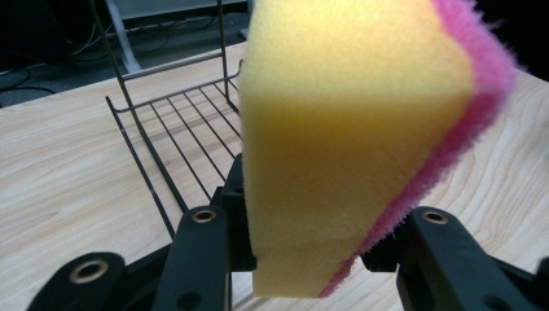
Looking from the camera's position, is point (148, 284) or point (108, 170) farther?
point (108, 170)

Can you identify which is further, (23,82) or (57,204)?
(23,82)

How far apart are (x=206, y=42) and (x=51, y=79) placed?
34.20 inches

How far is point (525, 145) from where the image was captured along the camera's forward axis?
32.6cm

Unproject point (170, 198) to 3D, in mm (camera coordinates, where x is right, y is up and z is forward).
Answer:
(-92, -38, 248)

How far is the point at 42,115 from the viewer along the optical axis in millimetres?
307

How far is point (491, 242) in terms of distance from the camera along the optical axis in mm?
239

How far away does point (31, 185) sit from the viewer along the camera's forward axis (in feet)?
0.81

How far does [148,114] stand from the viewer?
319mm

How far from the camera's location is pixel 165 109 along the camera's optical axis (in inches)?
12.93

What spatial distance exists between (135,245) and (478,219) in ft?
0.97

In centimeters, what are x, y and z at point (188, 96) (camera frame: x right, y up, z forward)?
(-10.7, 7.3, 34.7)

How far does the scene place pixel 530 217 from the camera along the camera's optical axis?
0.26 meters

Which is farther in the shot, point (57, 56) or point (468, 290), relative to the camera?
point (57, 56)

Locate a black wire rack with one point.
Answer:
(175, 136)

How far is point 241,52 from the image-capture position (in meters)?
0.43

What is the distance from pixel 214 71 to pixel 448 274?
1.251 feet

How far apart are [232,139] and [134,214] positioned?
0.12 metres
